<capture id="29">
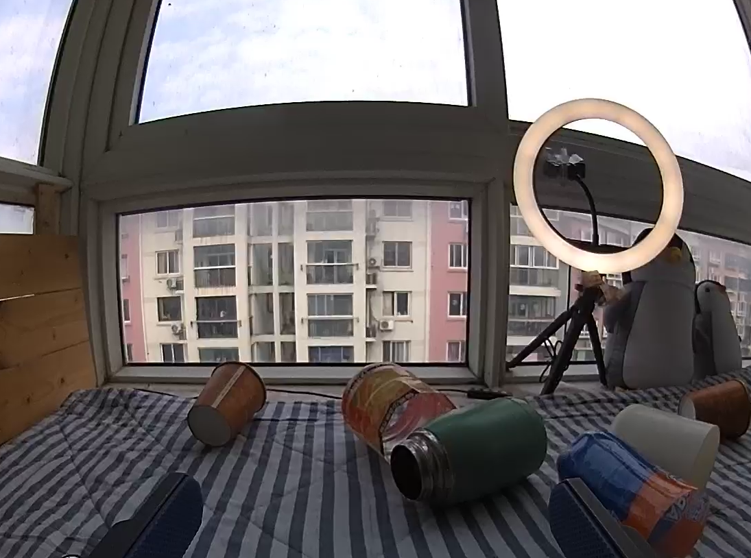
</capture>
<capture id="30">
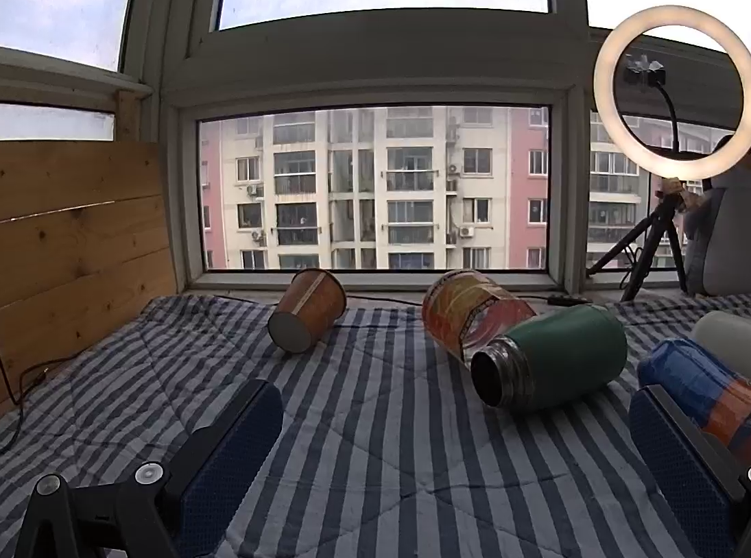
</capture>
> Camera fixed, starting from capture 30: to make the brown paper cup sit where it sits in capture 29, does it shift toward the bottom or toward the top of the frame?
toward the bottom
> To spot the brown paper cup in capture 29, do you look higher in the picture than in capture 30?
no
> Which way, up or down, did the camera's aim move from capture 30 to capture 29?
up
